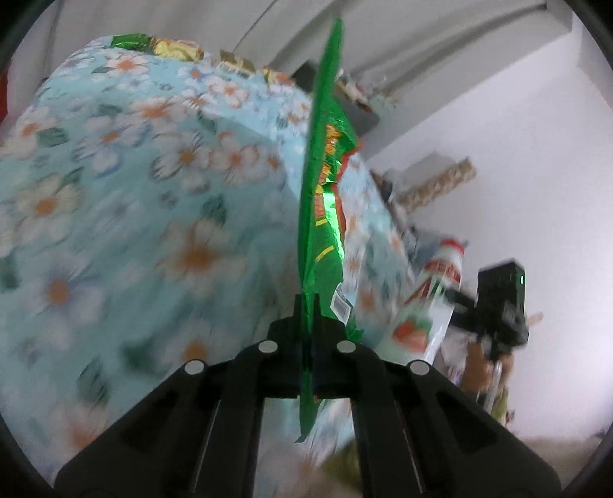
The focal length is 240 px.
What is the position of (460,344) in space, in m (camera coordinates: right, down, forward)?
(1.204, 0.796, 1.450)

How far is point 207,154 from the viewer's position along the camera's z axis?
0.647 ft

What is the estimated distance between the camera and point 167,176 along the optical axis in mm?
158

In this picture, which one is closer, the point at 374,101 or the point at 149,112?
the point at 149,112

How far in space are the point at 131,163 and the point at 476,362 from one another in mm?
437

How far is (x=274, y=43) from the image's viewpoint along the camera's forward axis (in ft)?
2.46

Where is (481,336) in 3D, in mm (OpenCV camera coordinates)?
(230, 123, 233)

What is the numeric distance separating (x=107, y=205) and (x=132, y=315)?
7.7cm

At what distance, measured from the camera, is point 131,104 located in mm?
149

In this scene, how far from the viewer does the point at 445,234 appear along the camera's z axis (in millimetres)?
1706

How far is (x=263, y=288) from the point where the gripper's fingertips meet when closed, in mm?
60

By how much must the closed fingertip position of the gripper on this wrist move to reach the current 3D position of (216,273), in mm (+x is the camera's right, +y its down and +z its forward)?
(-65, -14, 28)

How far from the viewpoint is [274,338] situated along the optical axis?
8.5 cm

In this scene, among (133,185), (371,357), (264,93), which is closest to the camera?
(371,357)

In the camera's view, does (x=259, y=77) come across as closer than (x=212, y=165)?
No

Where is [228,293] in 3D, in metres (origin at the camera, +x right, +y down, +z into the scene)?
(-0.056, 0.035, 0.158)

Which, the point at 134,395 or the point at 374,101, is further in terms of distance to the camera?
the point at 374,101

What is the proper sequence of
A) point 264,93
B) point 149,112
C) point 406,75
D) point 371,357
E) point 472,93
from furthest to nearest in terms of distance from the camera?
1. point 406,75
2. point 472,93
3. point 264,93
4. point 149,112
5. point 371,357

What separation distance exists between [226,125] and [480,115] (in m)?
1.91

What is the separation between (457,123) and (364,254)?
1718mm

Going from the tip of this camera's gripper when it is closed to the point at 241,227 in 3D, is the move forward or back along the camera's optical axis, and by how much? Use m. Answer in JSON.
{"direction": "forward", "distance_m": 0.061}

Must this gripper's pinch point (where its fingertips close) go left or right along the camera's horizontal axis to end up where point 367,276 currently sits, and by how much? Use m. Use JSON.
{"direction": "right", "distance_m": 0.074}

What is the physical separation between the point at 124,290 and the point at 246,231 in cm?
11.0

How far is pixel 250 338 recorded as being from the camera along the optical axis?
0.15m

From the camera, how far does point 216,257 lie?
16.4 centimetres

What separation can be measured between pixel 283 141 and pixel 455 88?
4.978 feet

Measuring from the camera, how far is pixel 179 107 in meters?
0.19
